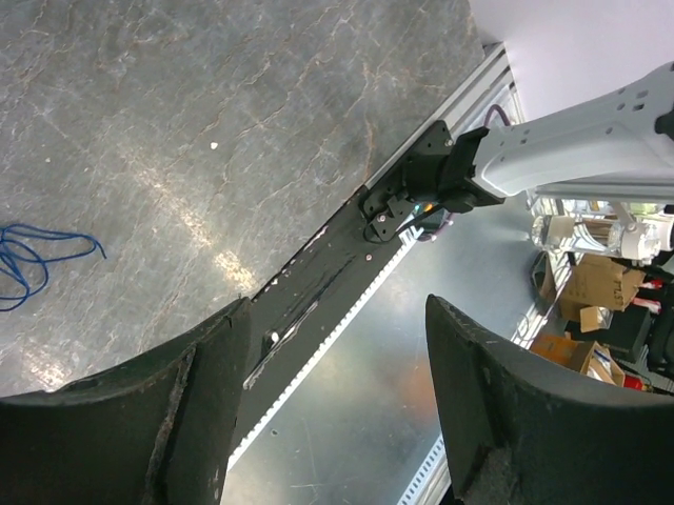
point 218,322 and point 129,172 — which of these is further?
point 129,172

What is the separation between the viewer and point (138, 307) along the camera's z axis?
37.7cm

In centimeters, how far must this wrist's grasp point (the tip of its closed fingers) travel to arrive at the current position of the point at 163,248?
28.9

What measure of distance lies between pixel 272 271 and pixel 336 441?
0.268 m

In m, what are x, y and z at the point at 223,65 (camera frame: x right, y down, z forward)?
(-0.115, -0.181, 0.394)

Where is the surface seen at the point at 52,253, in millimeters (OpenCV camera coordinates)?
(-234, 0, 329)

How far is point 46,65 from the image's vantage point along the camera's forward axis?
30.9 centimetres

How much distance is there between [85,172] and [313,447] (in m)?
0.418

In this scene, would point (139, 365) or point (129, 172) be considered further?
point (129, 172)

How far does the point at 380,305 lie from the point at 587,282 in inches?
97.71

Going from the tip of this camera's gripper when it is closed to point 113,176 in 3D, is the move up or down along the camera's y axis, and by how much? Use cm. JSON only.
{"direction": "up", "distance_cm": 8.5}

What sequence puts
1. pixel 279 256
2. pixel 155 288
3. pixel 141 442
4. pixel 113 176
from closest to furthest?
pixel 141 442, pixel 113 176, pixel 155 288, pixel 279 256

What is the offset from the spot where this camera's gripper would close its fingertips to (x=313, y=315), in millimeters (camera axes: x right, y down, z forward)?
(-35, 56, 357)

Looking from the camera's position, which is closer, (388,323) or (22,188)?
(22,188)

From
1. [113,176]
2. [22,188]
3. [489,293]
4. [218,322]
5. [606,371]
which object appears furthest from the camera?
[606,371]

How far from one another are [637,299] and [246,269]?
11.579ft

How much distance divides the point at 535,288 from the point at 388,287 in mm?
454

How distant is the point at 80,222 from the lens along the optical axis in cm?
33.8

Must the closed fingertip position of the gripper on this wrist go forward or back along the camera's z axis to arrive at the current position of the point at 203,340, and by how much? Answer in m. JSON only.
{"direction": "back", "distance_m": 0.048}

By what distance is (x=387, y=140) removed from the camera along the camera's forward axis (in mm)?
548

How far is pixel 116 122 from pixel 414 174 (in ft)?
1.135

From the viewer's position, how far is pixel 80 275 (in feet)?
1.126

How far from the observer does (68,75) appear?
318mm

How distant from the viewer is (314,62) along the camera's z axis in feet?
1.505

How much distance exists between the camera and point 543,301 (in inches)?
35.58

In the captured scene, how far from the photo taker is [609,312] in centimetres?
281.3

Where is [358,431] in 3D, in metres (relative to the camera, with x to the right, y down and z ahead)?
(0.021, 0.257, 0.591)
